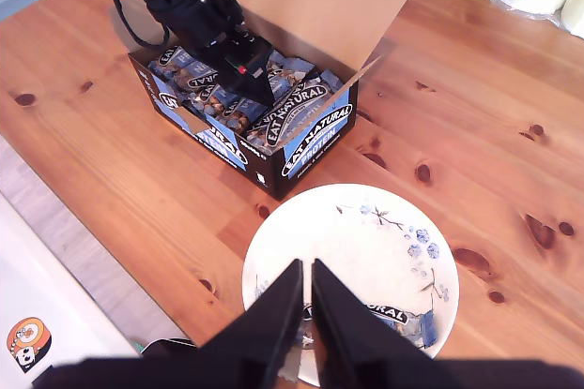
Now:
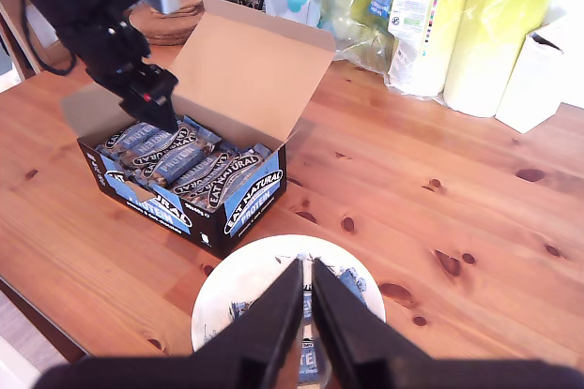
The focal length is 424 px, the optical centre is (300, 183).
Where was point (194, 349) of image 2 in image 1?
[244, 299]
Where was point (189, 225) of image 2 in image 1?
[244, 162]
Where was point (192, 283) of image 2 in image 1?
[246, 224]
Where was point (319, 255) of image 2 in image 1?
[387, 209]
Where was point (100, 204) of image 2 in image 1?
[156, 126]
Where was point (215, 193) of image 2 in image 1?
[274, 129]
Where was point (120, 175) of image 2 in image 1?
[173, 99]
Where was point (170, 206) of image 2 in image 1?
[225, 140]
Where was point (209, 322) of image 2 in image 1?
[262, 273]
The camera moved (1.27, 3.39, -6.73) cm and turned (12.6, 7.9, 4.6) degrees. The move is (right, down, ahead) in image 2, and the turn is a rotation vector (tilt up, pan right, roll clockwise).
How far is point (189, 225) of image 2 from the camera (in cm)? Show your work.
Same point in image 1: (244, 162)
Lens distortion: small
Without the rotation = (244, 162) rotated by (-12.6, -7.9, -4.6) degrees = (184, 264)
Disparity in y = 264 − 225 = 39 px
Pixels from centre = 264 − 183 = 81 px
Depth = (focal length × move down − pixels from centre × move ahead) ÷ disparity = (424 × 3.39 − 81 × (-6.73)) ÷ 39 = (1437.36 − (-545.13)) ÷ 39 = 1982.49 ÷ 39 = 50.8 cm
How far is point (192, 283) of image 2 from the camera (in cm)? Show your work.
Same point in image 1: (246, 224)
Lens distortion: small
Without the rotation = (246, 224) rotated by (-12.6, -7.9, -4.6) degrees = (188, 332)
Disparity in y = 332 − 283 = 49 px
Pixels from centre = 332 − 183 = 149 px
Depth = (focal length × move down − pixels from centre × move ahead) ÷ disparity = (424 × 3.39 − 149 × (-6.73)) ÷ 49 = (1437.36 − (-1002.77)) ÷ 49 = 2440.13 ÷ 49 = 49.8 cm
